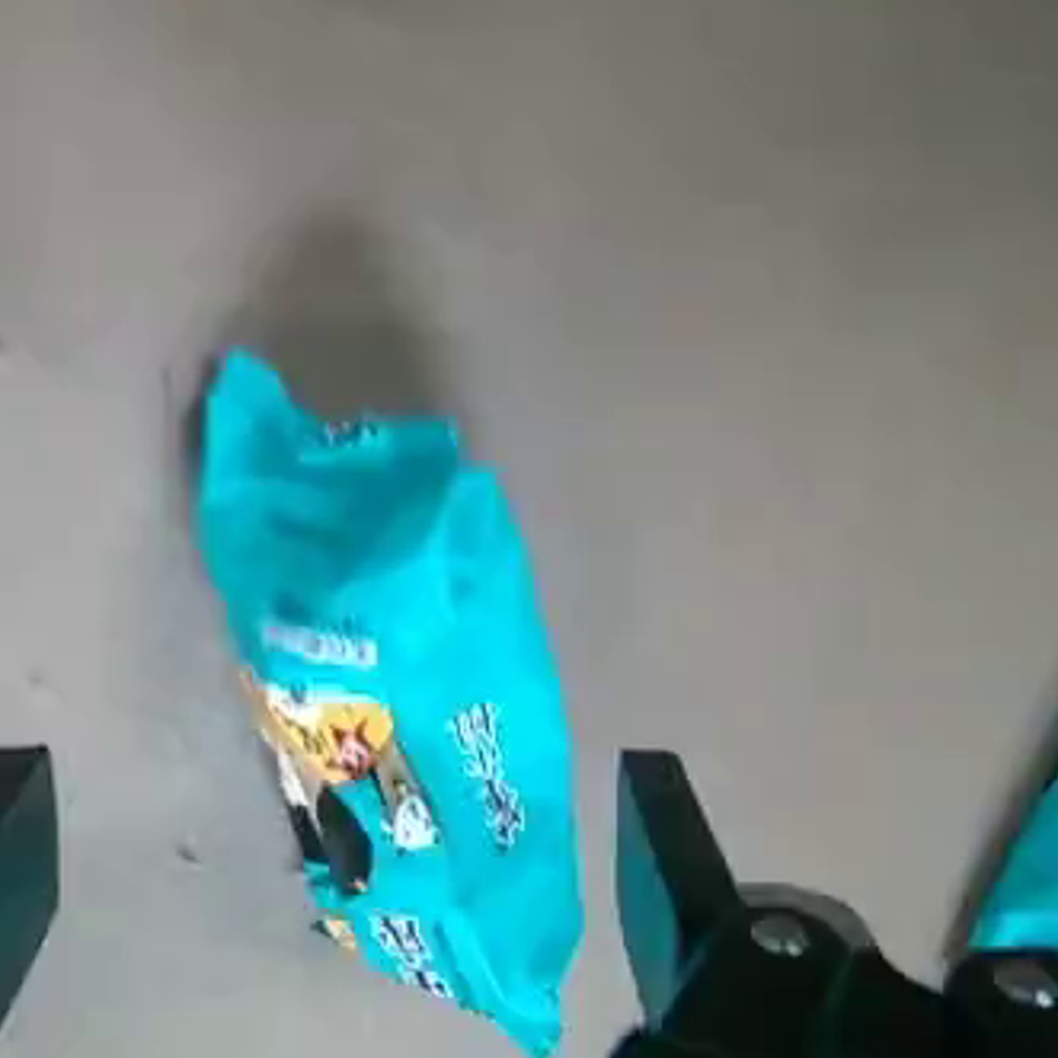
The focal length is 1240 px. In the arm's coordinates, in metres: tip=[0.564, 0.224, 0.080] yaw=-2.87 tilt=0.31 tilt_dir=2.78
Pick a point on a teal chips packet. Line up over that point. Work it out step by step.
Teal chips packet: at (391, 739)
Where the gripper would land: (302, 662)
Gap right in the picture: about 0.014 m
Gap up in the picture: about -0.016 m
Picture right, in the arm's axes = (cos(yaw), sin(yaw)) = (cos(-2.87), sin(-2.87)) = (-0.963, -0.268)
Picture up, in the arm's axes = (-sin(yaw), cos(yaw)) = (0.268, -0.963)
Move = gap right * picture right + gap up * picture up = 0.014 * (-0.963, -0.268) + (-0.016) * (0.268, -0.963) = (-0.018, 0.012) m
Target = tip + move = (0.564, 0.224) + (-0.018, 0.012) = (0.546, 0.236) m
Length of the move = sqrt((-0.018)^2 + 0.012^2) = 0.022 m
Lined up before moving (within 0.02 m)? 0.022 >= 0.02, so no
